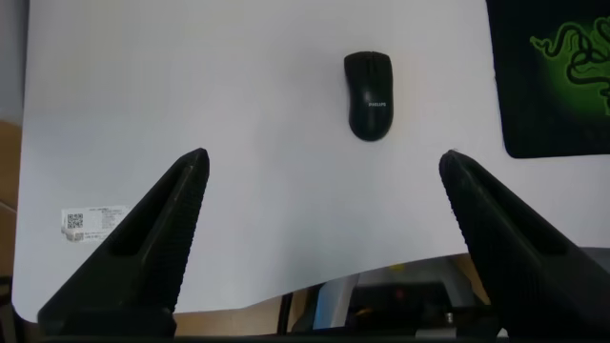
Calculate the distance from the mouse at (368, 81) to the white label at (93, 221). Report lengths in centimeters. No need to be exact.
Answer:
36 centimeters.
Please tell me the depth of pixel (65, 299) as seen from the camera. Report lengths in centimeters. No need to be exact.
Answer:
6 centimeters.
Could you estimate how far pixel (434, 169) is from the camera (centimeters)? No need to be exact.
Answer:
39 centimeters.
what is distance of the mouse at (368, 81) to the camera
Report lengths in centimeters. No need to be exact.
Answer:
36 centimeters.
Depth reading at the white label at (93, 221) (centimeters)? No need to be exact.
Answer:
35 centimeters.
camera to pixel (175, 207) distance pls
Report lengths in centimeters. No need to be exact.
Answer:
9 centimeters.
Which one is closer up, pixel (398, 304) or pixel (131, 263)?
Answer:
Pixel (131, 263).
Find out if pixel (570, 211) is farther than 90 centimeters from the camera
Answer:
No.
